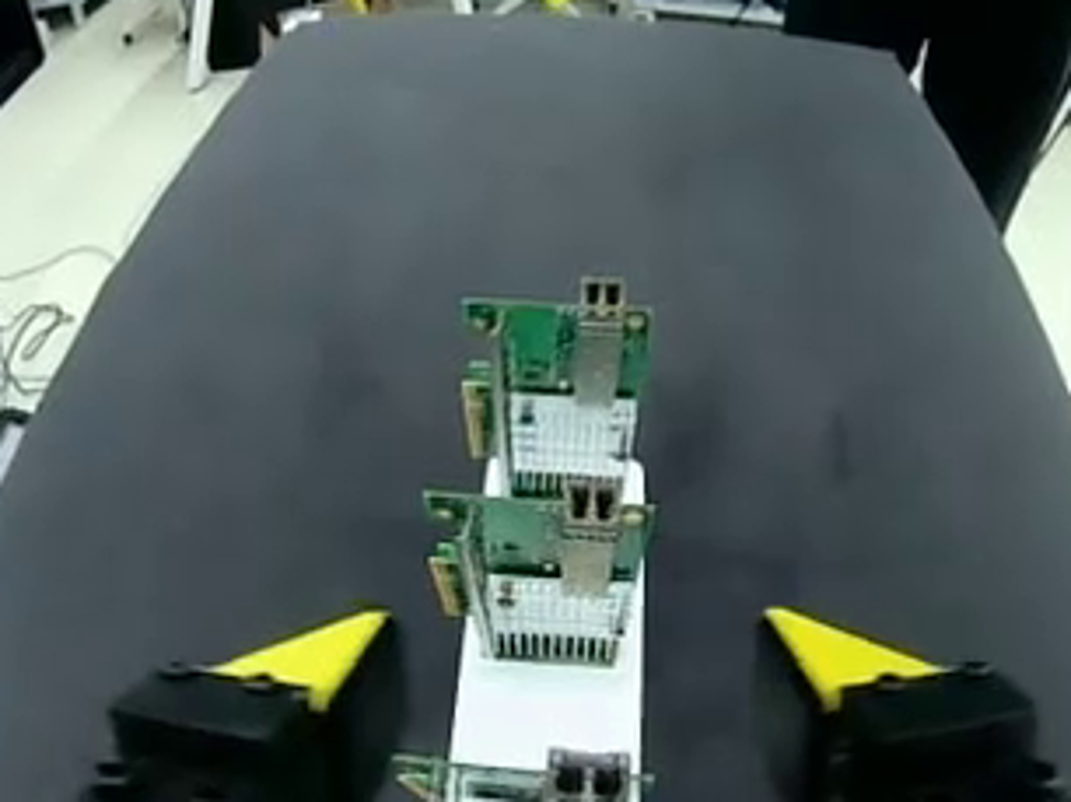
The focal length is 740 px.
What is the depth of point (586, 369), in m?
0.26
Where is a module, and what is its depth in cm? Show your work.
Pixel: (554, 401)
Opposite edges: (463, 386), (642, 386)
Span in pixels = 642 - 463 = 179 px
Real span ~ 6.7 cm
Distance from the camera = focal length * real span / span in pixels = 740 * 6.7 / 179 = 27.7 cm
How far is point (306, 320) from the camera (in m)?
0.44
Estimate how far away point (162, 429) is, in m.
0.38
